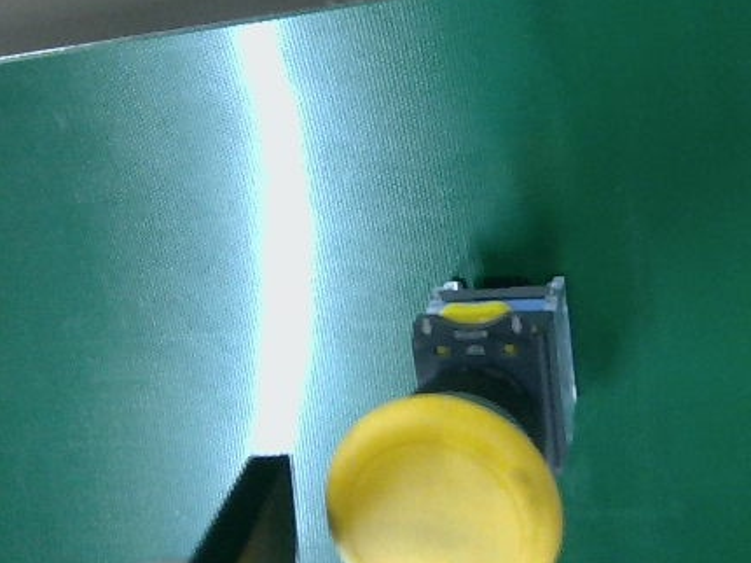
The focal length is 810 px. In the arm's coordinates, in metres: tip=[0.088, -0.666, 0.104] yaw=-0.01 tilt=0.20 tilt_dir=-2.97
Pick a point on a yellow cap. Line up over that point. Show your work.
Yellow cap: pixel (446, 499)
Going straight down, the gripper lands at: (534, 467)
Offset right in the image ≈ -0.011 m
Offset up in the image ≈ 0.007 m (measured in the arm's xy plane; from this camera angle, the point appears below the landing spot)
Image right, in the arm's axes = (cos(yaw), sin(yaw)) = (cos(-0.01), sin(-0.01)) = (1.000, -0.010)
Image up, in the arm's axes = (-sin(yaw), cos(yaw)) = (0.010, 1.000)
Move = offset right × image right + offset up × image up = -0.011 × (1.000, -0.010) + 0.007 × (0.010, 1.000) = (-0.011, 0.007) m
Target = tip + move = (0.088, -0.666) + (-0.011, 0.007) = (0.077, -0.659) m
Length of the move = √((-0.011)² + 0.007²) = 0.013 m
Lined up before the move (within 0.02 m)? 0.013 < 0.02, so yes
